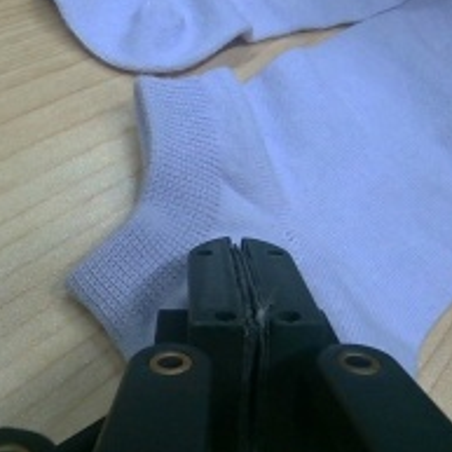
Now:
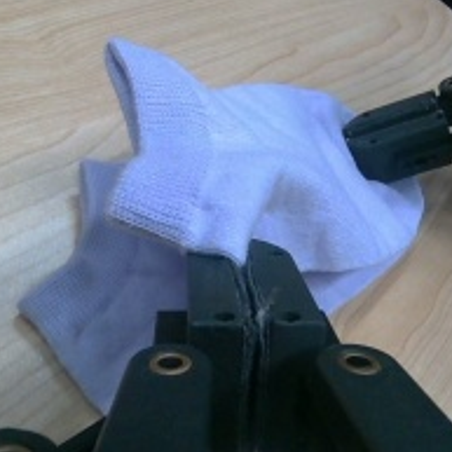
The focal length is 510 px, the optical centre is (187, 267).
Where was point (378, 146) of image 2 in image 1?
moved
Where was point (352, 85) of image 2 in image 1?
out of view
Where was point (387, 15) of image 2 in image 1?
out of view
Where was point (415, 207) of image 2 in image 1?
out of view
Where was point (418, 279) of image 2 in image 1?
out of view
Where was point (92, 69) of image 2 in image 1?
out of view
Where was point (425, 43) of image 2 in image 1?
out of view
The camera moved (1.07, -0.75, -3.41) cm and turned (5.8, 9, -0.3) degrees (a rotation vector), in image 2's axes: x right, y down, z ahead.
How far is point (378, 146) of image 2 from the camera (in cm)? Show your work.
Match in image 1: it moved, so can't triangulate
Depth by eye ≈ 20.9 cm
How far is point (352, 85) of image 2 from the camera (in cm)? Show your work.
Match in image 1: out of view, so can't triangulate
Depth by eye ≈ 28.5 cm
